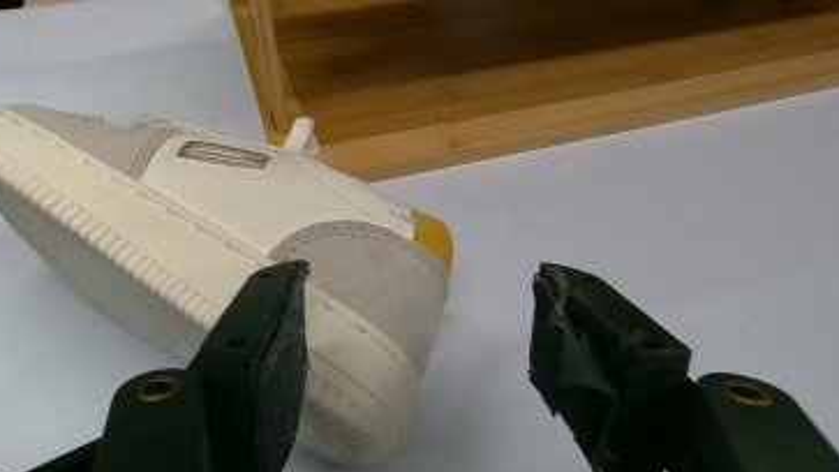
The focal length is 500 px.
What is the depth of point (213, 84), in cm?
26.9
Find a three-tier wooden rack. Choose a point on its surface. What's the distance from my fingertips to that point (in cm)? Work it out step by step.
Where the fingertips would meet: pixel (424, 306), depth ≈ 11.2 cm
Three-tier wooden rack: pixel (583, 79), depth ≈ 26.9 cm
Forward = object depth - fingertip depth = 26.9 - 11.2 = 15.7 cm
Right of the fingertips ≈ 10.1 cm
Down from the fingertips ≈ -11.3 cm
Distance = √(forward² + right² + down²) = √(15.7² + 10.1² + (-11.3)²) = 21.8 cm
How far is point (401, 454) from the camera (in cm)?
15.0
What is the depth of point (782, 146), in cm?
24.5
